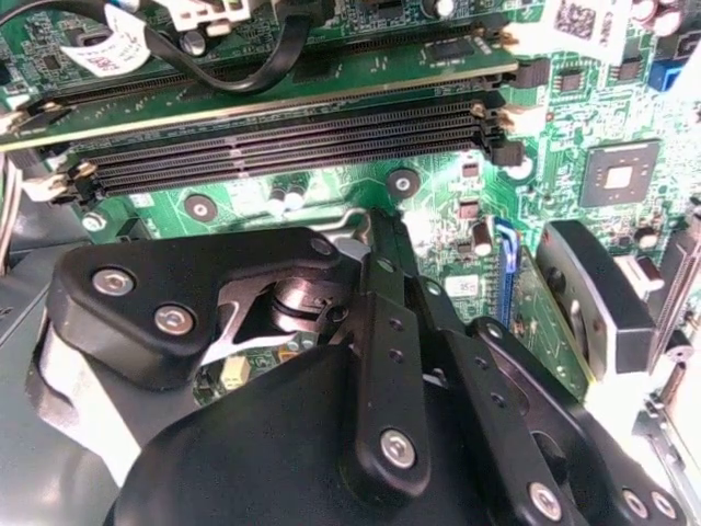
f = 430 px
[request] Which sits further from the lens, the spot at pixel 670,356 or the spot at pixel 262,439?
[reply] spot at pixel 670,356
[request] Looking at this photo, what's the depth of the spot at pixel 699,401, in cm? Digits only.
[reply] 19.9
[request] What distance separates the spot at pixel 676,258 from the camera, in cm? Digits only.
[reply] 15.6
[request] Is it the spot at pixel 311,293 or the spot at pixel 417,141 that's farther from the camera?
[reply] spot at pixel 417,141
[request] Estimate how far from the lens the spot at pixel 366,87 is. I need it in cm. Digits only.
[reply] 9.6
[request] Straight-line distance, the spot at pixel 676,258 to the spot at pixel 366,87, in cm? Digits only.
[reply] 13.5
[request] Using depth, how far is the spot at pixel 417,141 from the spot at pixel 670,356, in cm? Digits only.
[reply] 16.0
